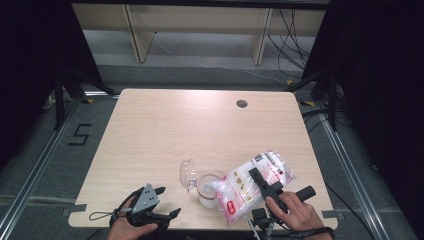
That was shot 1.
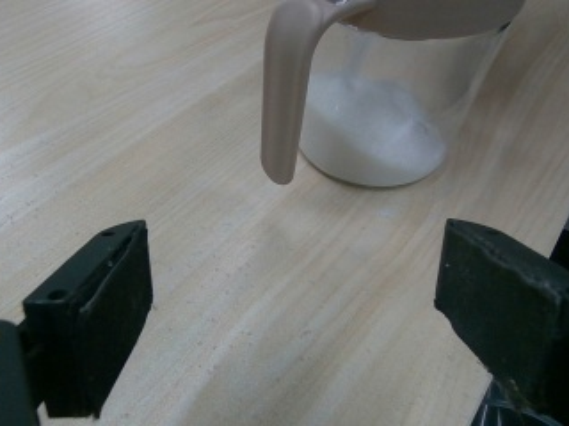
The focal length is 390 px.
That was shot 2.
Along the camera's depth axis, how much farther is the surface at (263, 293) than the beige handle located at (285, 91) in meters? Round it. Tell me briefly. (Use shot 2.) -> Estimated 0.03 m.
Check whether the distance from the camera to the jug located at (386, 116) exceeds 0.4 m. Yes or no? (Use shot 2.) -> No.
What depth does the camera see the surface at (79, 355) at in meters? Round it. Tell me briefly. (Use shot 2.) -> Somewhere near 0.06 m.
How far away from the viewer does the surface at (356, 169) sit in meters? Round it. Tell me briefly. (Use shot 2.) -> Approximately 0.18 m.
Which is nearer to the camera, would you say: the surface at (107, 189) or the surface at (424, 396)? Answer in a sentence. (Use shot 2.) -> Pretty sure it's the surface at (424, 396).
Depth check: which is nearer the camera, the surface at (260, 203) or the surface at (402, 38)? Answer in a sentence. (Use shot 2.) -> The surface at (402, 38) is closer.
